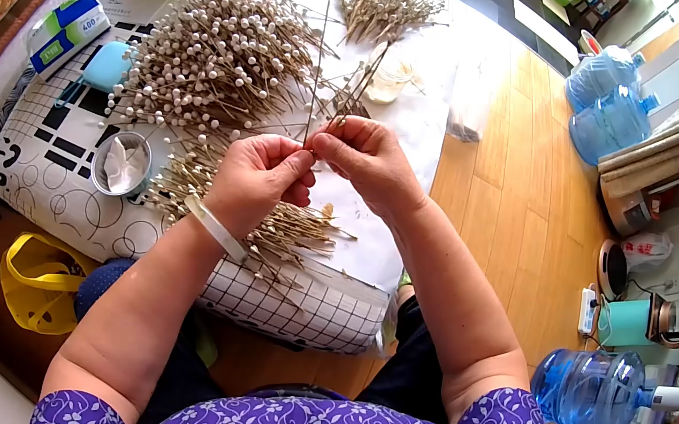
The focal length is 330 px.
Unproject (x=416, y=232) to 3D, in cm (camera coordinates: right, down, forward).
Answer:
(7.1, 1.9, 29.8)

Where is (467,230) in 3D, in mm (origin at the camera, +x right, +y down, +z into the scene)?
(387, 54, 935)

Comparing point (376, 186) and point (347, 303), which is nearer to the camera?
point (376, 186)

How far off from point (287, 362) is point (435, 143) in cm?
58.6

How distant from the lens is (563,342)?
0.94 m

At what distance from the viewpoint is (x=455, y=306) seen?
0.962ft

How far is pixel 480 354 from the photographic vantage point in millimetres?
281

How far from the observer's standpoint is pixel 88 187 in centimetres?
33.2

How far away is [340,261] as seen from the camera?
402mm

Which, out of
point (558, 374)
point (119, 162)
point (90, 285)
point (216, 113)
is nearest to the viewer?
point (90, 285)

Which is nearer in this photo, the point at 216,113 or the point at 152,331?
the point at 152,331

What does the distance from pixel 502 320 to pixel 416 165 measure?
0.26 meters

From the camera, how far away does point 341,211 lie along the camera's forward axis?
1.369 feet

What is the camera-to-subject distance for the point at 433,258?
0.974 feet

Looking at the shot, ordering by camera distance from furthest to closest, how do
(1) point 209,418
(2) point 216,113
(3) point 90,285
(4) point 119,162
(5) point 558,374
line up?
1. (5) point 558,374
2. (2) point 216,113
3. (4) point 119,162
4. (3) point 90,285
5. (1) point 209,418

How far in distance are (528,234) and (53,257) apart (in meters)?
1.34

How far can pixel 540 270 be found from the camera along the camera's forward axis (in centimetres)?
97.0

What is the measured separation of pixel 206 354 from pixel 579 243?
1.36 metres

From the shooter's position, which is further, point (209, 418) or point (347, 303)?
point (347, 303)

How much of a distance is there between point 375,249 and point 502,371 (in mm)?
221

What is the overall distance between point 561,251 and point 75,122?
1427 mm

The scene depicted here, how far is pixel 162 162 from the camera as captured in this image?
1.191ft

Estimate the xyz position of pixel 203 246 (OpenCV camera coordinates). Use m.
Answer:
(-0.111, 0.028, 0.253)
